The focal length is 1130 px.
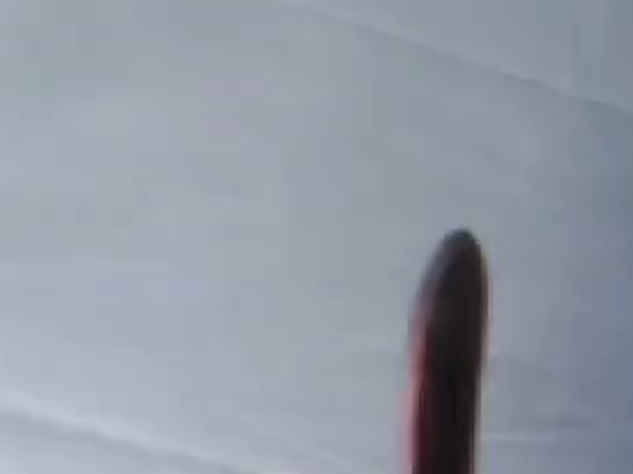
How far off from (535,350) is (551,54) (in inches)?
5.94

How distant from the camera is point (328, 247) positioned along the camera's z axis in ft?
1.837

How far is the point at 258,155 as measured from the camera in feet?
1.795

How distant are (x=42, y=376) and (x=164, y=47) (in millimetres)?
175

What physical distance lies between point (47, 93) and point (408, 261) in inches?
7.30

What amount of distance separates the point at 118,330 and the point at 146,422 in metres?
0.052

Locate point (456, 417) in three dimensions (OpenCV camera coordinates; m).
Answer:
(0.011, 0.015, 0.092)

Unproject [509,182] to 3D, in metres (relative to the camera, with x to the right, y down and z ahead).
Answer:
(0.095, -0.027, 0.551)

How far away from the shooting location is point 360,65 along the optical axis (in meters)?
0.536

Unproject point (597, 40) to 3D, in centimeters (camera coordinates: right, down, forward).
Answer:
(13.3, -9.3, 53.3)

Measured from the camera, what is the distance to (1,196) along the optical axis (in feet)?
1.809

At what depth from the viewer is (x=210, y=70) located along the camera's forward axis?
1.758ft

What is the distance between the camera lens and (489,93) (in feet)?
1.771

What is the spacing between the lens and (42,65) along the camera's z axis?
1.753ft

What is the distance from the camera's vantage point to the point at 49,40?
531 millimetres

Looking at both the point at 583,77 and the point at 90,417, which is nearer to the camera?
the point at 583,77

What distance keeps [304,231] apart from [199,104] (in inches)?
3.06

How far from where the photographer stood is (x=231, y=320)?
570 millimetres

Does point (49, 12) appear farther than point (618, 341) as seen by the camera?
No

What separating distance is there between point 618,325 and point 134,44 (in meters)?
0.274

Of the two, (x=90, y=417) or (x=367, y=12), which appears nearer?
(x=367, y=12)
